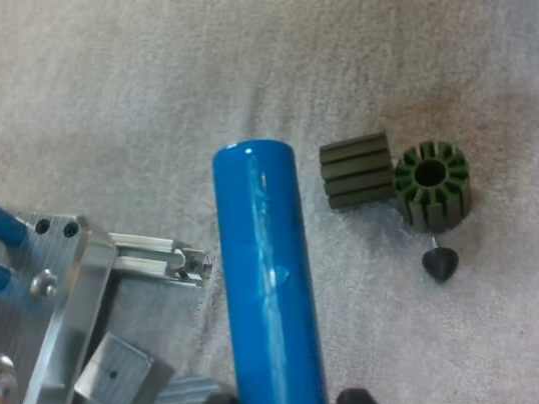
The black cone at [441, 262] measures 18 mm across.
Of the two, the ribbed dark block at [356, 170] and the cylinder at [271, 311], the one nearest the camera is the cylinder.
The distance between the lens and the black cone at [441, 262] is 340 mm.
